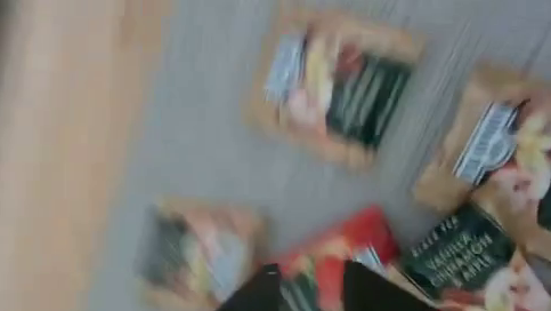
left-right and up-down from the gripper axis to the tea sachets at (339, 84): 21 mm right, 50 mm up
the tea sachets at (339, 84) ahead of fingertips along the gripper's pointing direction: 91 mm
